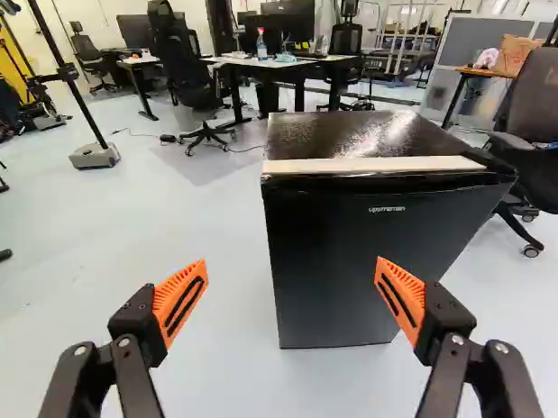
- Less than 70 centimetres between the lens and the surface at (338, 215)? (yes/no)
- Yes
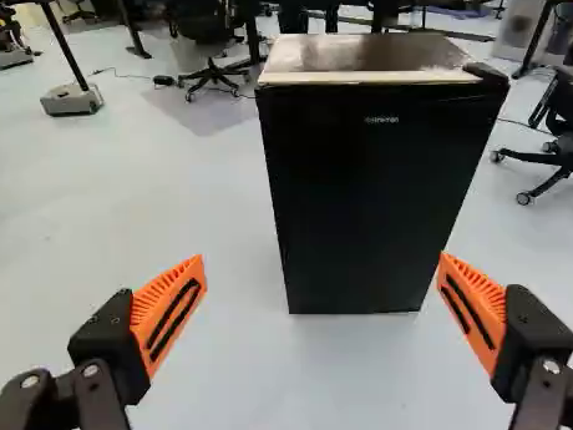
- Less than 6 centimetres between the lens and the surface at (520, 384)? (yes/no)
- No
